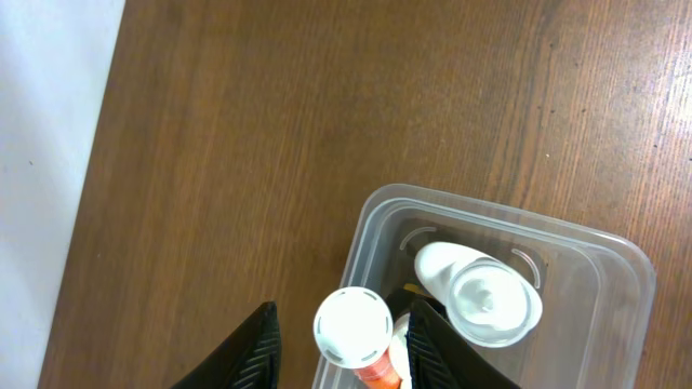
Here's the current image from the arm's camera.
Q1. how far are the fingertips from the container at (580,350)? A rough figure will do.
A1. 23 cm

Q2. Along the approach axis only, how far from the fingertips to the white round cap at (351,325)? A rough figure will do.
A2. 4 cm

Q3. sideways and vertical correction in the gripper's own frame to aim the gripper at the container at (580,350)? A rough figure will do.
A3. right by 16 cm, then down by 13 cm

